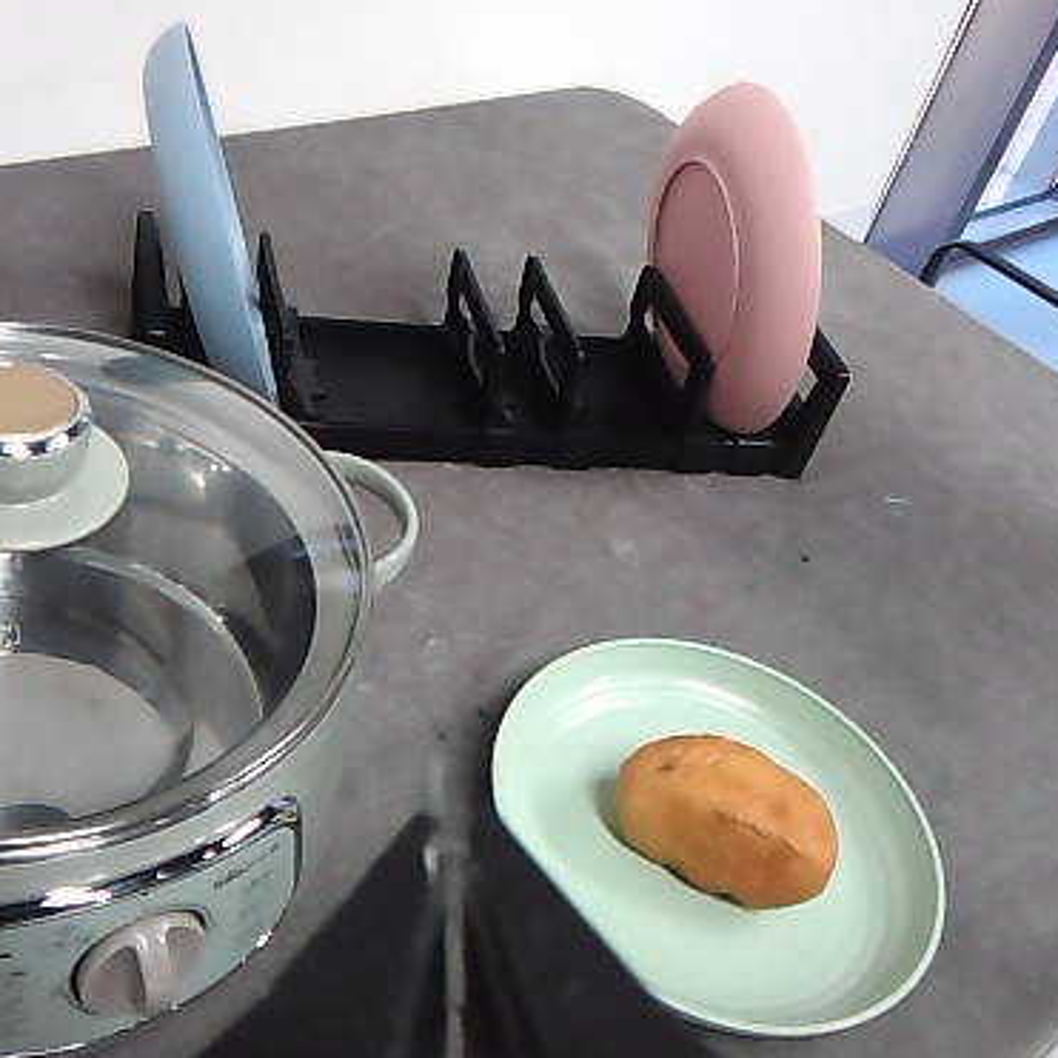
- If this image were projected onto a thin screen and watched from behind the screen, would the potato appear to the left or right of the knob?
- Left
- If the knob were mistakenly moved to exactly where the potato is, would it shift to the left or right?
- Right
- Would panning the wrist camera slightly right bring the pink plate @ (740, 255) nearer the image centre?
- Yes
- Suppose the planner flips the frame vertically. Which side, right or left, holds the pink plate @ (740, 255)?
- Right
